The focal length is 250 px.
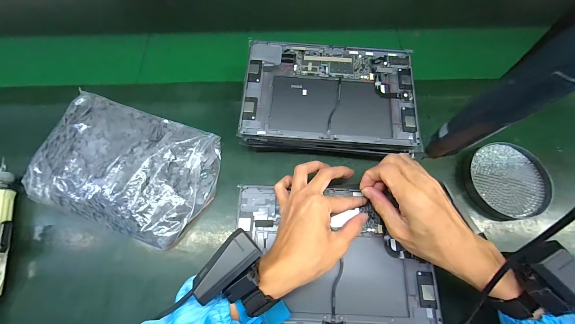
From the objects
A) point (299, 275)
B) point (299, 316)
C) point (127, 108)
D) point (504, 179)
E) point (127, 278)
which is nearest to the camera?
point (299, 275)

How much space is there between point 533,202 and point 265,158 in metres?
0.406

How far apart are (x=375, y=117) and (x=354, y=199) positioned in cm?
13.4

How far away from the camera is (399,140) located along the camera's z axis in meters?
0.345

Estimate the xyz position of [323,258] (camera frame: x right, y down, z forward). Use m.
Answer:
(0.038, 0.101, 0.257)

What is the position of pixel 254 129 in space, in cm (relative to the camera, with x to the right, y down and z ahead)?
(-4.8, -4.7, 35.1)

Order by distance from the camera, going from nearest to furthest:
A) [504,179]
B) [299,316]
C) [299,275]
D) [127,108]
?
1. [299,275]
2. [299,316]
3. [504,179]
4. [127,108]

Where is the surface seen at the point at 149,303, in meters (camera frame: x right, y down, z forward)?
(-0.182, 0.186, 0.325)

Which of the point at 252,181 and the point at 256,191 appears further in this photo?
the point at 252,181

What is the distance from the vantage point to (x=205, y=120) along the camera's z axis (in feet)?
1.377

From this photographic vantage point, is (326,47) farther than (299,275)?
Yes

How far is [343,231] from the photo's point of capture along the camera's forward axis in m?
0.283

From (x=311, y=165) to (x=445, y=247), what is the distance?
0.562ft

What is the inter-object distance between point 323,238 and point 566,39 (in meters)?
0.229

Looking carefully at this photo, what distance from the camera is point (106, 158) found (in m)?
0.363

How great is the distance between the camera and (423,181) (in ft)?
0.882

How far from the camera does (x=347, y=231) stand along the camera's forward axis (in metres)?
0.285

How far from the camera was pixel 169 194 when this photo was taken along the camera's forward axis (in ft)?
1.161

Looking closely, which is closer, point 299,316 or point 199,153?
point 299,316

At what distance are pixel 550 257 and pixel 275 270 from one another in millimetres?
250

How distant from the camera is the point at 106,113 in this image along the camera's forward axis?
39.6 cm

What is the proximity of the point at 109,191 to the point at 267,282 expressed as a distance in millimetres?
261

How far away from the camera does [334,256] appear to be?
0.263 m
